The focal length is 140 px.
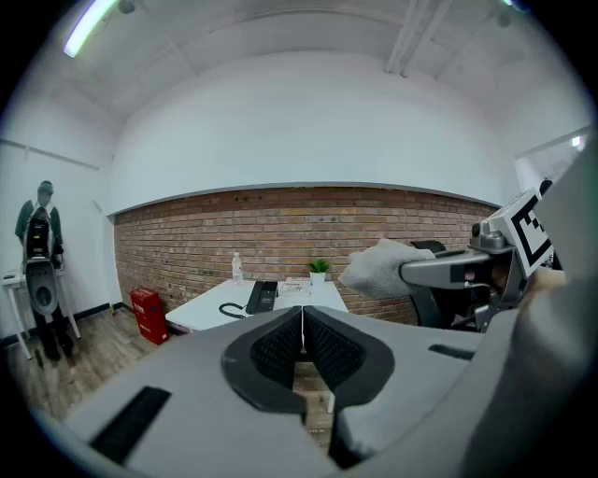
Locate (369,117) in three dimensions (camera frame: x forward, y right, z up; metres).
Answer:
(0.792, 0.512, 0.900)

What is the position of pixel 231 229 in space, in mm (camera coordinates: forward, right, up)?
(1030, -536, 70)

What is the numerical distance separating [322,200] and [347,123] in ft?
1.940

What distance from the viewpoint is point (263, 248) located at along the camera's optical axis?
3.337 ft

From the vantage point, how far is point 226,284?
0.922 m

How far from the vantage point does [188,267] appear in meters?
1.061

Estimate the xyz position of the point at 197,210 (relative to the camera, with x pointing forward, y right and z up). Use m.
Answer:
(1.046, -0.882, 0.239)

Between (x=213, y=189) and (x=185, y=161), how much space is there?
43.1 cm

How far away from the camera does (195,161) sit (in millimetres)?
887

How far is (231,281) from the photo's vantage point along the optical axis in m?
0.985

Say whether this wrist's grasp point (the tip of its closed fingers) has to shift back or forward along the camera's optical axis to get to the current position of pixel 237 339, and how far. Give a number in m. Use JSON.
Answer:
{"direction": "back", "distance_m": 0.050}

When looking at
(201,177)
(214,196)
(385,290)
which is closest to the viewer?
(385,290)

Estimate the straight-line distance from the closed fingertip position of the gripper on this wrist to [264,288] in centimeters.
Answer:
61.8

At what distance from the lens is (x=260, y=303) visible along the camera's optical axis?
1.910 ft

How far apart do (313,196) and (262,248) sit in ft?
1.757

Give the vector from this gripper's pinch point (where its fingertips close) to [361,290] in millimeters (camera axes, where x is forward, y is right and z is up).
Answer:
(76, 79, -22)

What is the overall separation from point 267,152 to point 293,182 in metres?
0.285

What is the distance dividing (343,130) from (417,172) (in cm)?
61.4

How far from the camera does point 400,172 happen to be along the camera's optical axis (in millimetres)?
808

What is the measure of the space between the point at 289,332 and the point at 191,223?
1.366 m

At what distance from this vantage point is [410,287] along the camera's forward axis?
151 millimetres

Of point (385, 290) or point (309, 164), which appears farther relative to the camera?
point (309, 164)

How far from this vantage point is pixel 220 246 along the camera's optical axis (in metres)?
1.037

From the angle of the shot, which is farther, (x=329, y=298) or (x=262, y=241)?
(x=262, y=241)

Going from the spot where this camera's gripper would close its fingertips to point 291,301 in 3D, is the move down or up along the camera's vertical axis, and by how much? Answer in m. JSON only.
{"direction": "down", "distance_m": 0.277}

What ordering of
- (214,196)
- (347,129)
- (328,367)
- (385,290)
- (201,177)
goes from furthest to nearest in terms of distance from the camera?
(214,196), (201,177), (347,129), (385,290), (328,367)

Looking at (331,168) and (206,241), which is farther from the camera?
(206,241)
